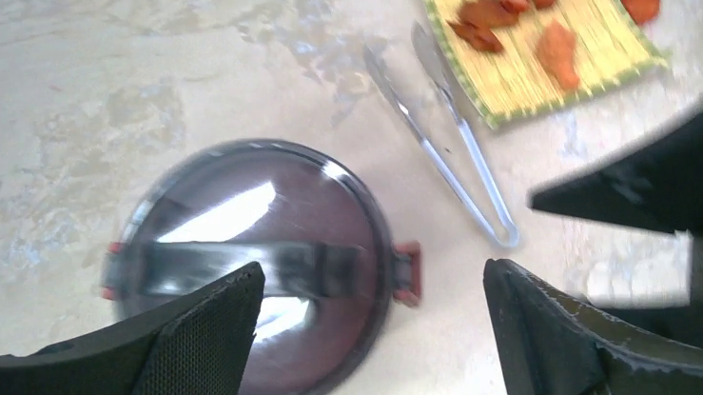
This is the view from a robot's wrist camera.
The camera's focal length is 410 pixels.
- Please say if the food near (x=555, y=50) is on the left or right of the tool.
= right
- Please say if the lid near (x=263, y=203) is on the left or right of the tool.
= left
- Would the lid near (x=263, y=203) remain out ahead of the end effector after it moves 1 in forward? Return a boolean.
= True
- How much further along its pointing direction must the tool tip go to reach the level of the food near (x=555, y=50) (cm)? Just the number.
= 30.2
